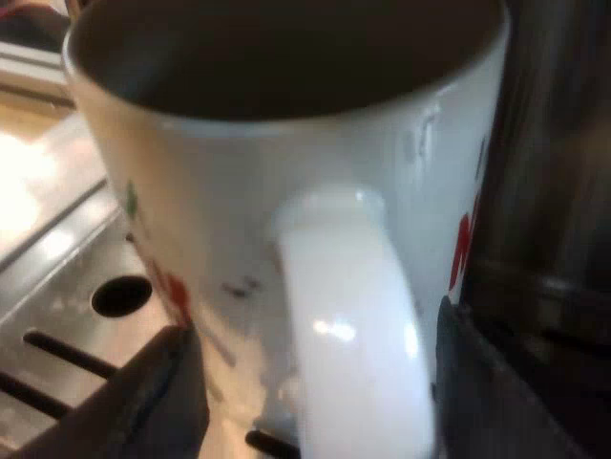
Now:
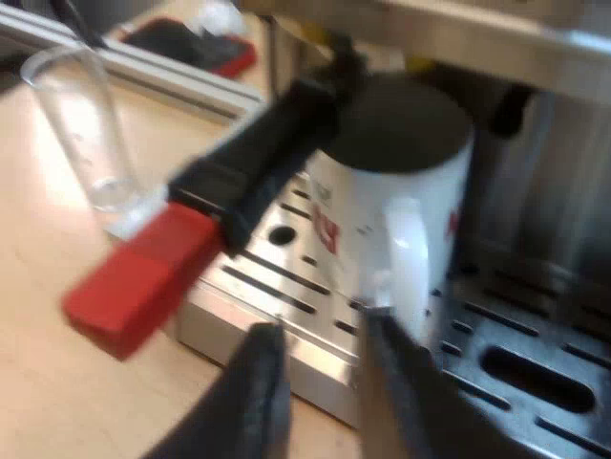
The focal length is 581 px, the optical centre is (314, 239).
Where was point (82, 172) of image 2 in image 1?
out of view
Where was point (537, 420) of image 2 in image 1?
out of view
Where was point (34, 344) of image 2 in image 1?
out of view
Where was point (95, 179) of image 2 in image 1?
out of view
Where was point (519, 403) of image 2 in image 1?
out of view
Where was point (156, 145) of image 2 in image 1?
out of view
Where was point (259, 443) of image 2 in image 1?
on the gripper
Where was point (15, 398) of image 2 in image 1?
out of view
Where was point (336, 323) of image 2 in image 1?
out of view
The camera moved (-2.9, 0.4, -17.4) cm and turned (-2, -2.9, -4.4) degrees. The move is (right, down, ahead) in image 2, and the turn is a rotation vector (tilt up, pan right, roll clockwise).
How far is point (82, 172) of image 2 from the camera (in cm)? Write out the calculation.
Match in image 1: out of view, so can't triangulate
Depth ≈ 42.9 cm
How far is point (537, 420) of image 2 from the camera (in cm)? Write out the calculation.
Match in image 1: out of view, so can't triangulate
Depth ≈ 28.3 cm
